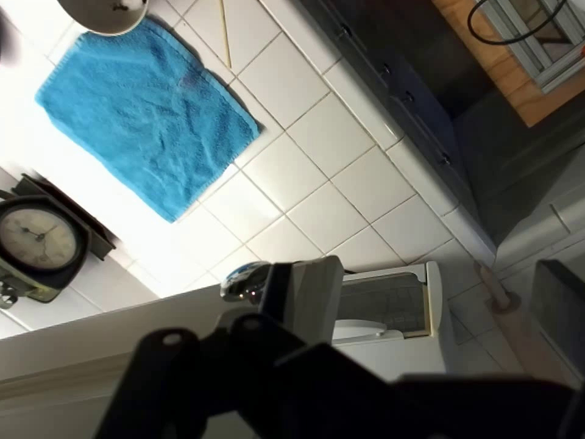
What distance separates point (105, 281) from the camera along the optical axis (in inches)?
37.23

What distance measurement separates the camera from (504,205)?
0.865 meters

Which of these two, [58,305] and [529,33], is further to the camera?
[58,305]

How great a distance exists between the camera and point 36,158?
34.75 inches

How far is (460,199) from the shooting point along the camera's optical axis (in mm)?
763

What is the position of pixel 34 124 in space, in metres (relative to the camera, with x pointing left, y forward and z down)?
(0.458, 0.841, -0.169)

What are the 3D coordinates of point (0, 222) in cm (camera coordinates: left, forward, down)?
(49.7, 81.1, 0.5)

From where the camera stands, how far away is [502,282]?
0.790 meters

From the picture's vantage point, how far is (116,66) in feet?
2.424

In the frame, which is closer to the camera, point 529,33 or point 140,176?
point 529,33

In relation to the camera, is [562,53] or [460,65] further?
[460,65]

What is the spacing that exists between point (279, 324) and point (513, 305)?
0.778 metres

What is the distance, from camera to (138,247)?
0.955m

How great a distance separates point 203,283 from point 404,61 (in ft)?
2.776

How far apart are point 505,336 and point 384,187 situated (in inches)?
14.82

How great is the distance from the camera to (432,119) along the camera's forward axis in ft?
3.534

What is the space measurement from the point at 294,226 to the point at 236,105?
24.3 centimetres

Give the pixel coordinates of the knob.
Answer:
[244,281]
